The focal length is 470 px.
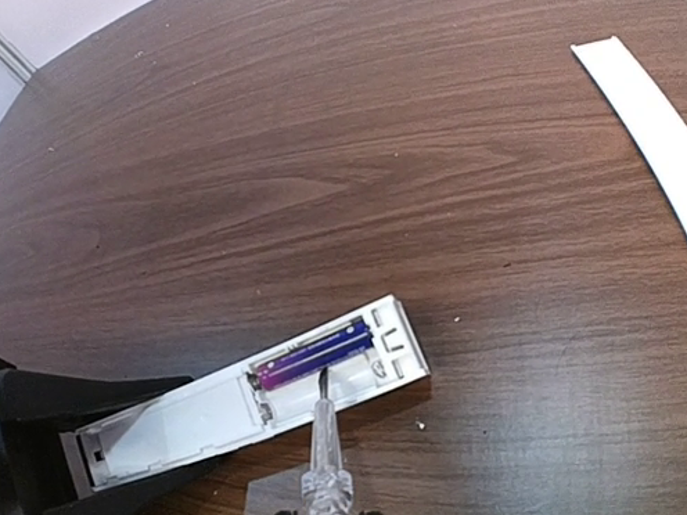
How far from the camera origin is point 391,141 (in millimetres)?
236

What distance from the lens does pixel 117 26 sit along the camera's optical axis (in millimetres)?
566

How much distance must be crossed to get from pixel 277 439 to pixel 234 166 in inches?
6.46

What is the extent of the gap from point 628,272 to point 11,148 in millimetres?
651

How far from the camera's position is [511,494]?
0.444ft

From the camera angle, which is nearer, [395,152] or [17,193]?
[395,152]

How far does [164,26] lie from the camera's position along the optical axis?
18.54 inches

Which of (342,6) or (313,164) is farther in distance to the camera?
(342,6)

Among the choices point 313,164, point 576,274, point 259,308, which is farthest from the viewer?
point 313,164

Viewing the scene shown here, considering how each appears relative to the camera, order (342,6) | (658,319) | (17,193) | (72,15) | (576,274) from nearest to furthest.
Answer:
(658,319), (576,274), (342,6), (17,193), (72,15)

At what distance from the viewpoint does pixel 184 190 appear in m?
0.281

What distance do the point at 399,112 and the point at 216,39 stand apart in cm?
23.6

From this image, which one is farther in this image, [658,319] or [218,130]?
[218,130]

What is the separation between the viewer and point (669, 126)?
0.178 metres

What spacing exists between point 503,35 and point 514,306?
0.175m

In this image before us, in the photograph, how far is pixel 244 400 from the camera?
0.157 metres

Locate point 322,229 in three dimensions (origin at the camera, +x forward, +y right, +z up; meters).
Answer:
(0.222, -0.010, 0.013)

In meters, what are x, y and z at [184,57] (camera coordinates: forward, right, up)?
(0.393, -0.144, 0.187)

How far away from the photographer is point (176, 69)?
0.385m

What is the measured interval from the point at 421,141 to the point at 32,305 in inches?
11.34

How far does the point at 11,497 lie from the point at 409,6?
35.7 centimetres

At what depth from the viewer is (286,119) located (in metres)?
0.278

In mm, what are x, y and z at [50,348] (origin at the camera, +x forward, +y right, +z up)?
(258, -188, -57)
